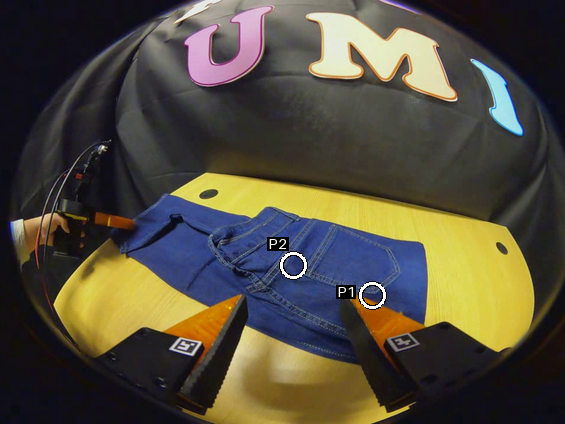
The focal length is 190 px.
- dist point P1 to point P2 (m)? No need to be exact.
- roughly 0.11 metres
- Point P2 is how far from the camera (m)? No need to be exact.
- roughly 0.23 metres
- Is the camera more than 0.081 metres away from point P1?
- yes
